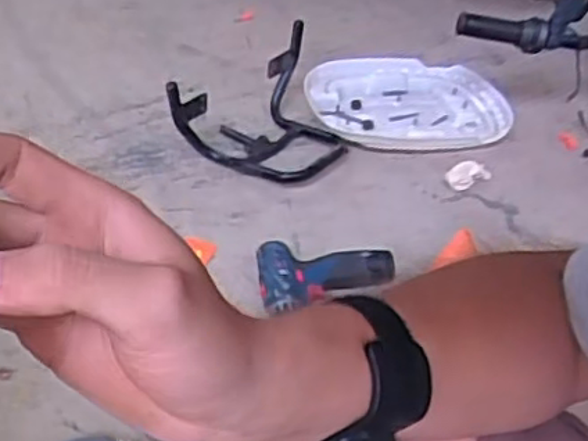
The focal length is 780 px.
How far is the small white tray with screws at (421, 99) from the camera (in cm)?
147.4
